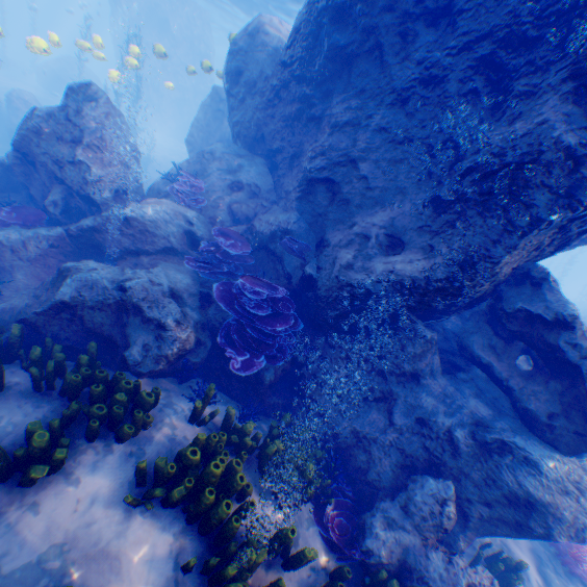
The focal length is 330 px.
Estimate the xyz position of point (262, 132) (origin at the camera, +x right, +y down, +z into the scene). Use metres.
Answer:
(-0.93, -4.88, 10.31)

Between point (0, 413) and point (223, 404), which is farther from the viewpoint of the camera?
point (223, 404)

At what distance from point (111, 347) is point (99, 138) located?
5.57 meters

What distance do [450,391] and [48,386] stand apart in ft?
22.5

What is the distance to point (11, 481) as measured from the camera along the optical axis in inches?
146

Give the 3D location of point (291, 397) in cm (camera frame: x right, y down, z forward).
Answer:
(-3, 231, 735)

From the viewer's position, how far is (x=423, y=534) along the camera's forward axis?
5132 mm

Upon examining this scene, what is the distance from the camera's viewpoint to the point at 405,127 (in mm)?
6679

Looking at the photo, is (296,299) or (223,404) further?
(296,299)

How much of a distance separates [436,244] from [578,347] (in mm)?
2702

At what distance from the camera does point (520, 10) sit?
16.9 ft

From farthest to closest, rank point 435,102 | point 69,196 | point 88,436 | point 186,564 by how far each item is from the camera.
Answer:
point 69,196, point 435,102, point 88,436, point 186,564

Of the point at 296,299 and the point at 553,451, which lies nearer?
the point at 553,451

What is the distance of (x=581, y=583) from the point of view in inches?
286

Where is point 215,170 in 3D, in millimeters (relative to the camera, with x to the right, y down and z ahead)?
(-2459, -3915, 10750)

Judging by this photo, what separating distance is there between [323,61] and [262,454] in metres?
8.60

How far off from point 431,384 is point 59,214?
9.62m

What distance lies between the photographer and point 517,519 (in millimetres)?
5490

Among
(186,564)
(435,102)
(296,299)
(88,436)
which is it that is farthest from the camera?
(296,299)

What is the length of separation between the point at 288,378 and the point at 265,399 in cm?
79

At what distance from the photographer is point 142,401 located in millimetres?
4780

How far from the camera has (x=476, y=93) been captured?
576cm

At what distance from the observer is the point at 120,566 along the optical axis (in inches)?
139
